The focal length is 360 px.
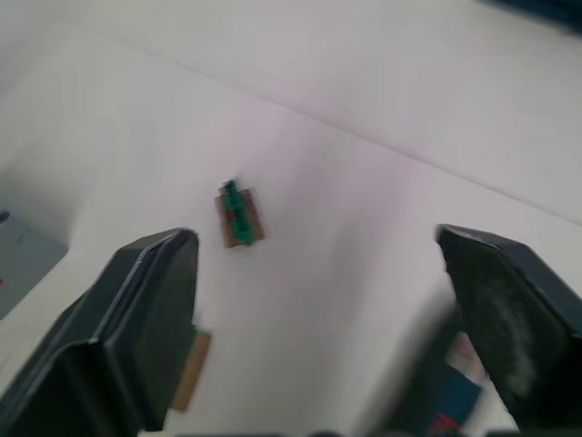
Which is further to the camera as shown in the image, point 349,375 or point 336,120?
point 336,120

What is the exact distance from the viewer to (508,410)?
6.9 cm

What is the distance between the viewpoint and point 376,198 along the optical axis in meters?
0.23

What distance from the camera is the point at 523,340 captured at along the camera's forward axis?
0.213ft

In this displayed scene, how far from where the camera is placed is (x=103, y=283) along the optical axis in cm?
6.4

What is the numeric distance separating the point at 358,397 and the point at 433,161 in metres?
0.16

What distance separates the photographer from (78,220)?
23.3cm

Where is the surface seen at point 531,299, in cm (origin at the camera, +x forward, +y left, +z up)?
(6.2, -4.3, -1.5)

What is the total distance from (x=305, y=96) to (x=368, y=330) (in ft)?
0.59

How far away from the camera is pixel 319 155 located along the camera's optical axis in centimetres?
25.2

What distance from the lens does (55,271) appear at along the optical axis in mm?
218

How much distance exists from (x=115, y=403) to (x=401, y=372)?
159mm

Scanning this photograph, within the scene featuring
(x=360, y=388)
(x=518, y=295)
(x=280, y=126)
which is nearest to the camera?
(x=518, y=295)

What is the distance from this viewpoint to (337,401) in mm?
180

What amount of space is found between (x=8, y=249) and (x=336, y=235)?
185mm

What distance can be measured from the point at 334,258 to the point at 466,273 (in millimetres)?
134

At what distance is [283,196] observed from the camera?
23.7cm

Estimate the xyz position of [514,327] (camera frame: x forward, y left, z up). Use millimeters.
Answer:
(67, -42, -21)

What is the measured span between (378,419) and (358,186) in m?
0.14

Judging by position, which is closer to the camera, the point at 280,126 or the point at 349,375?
the point at 349,375

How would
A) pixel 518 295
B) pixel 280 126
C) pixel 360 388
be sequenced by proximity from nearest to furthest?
pixel 518 295, pixel 360 388, pixel 280 126

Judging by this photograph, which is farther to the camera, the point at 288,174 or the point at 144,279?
the point at 288,174

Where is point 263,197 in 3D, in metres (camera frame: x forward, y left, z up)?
(0.237, 0.019, 0.012)
